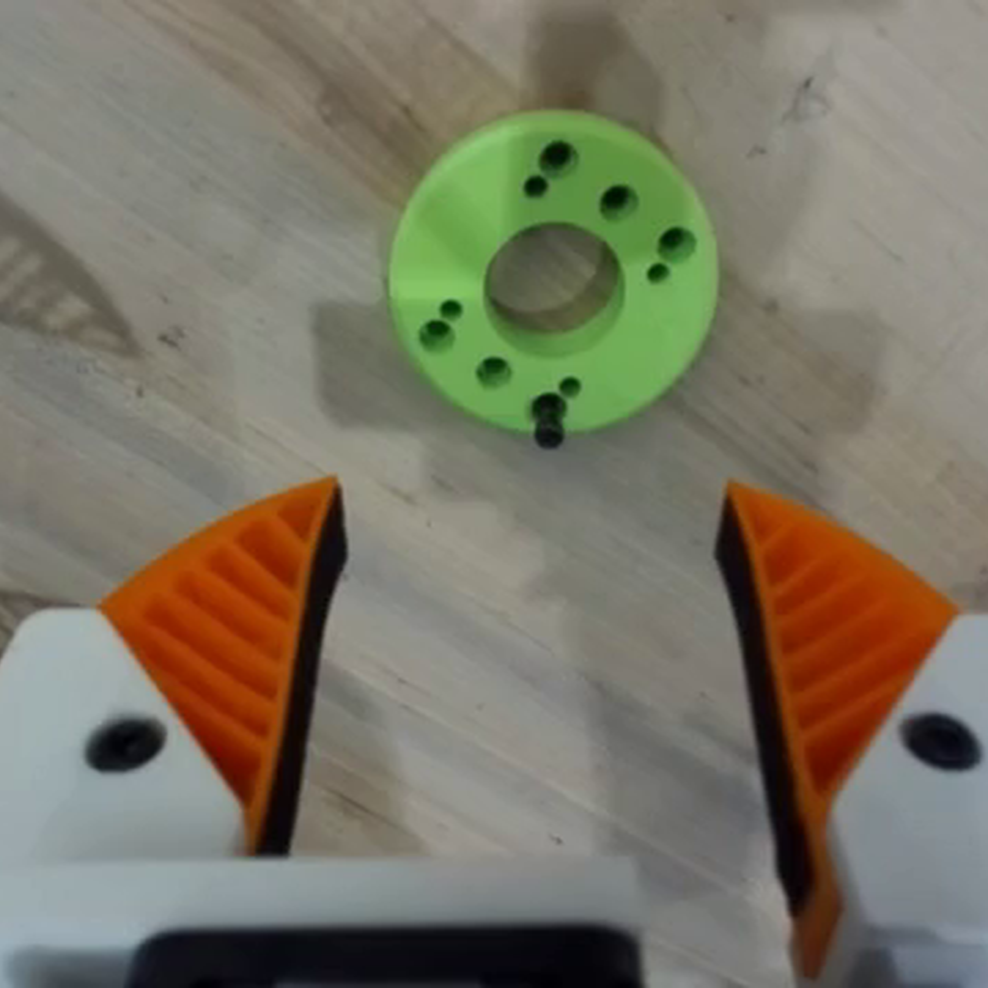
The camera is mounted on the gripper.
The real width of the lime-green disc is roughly 8.6 cm.
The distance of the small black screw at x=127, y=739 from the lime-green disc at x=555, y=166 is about 18.5 cm.
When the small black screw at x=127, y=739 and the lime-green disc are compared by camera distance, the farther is the lime-green disc.
